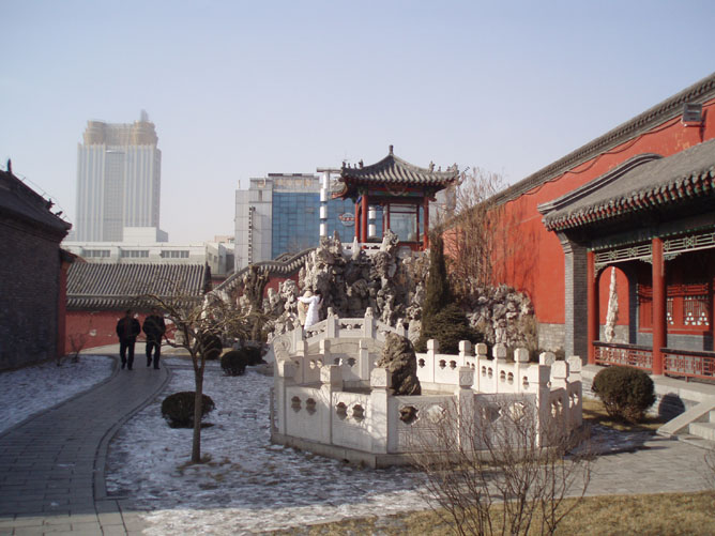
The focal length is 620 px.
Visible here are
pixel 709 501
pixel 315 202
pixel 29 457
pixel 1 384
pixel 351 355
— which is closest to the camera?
pixel 709 501

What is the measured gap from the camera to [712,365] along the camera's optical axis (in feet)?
35.4

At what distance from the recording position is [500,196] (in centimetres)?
2289

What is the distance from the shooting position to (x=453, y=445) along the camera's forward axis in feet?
16.3

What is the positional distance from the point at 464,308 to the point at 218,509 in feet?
55.9

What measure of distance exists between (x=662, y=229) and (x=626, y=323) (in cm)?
483

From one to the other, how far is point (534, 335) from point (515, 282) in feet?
7.53

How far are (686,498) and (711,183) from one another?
526cm

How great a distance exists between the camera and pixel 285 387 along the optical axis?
27.7 ft

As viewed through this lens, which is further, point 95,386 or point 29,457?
point 95,386

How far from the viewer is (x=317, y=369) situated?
43.0 ft

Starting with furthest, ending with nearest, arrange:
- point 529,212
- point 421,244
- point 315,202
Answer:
1. point 315,202
2. point 421,244
3. point 529,212

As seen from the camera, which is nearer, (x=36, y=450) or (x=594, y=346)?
(x=36, y=450)

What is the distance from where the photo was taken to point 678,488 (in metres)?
6.27

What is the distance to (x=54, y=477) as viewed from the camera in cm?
644

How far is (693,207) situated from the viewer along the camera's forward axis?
1030 centimetres

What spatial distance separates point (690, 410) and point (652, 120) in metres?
8.37

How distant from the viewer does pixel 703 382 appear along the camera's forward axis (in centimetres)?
1063

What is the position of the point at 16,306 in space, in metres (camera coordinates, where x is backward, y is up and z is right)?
(-14.55, -0.91, -8.04)

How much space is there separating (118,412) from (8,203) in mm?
7277

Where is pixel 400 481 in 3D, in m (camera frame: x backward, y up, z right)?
(-6.62, -2.30, 0.47)

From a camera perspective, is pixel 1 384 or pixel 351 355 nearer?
pixel 1 384

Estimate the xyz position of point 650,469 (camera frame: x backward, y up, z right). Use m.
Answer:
(-7.08, -2.31, 3.36)
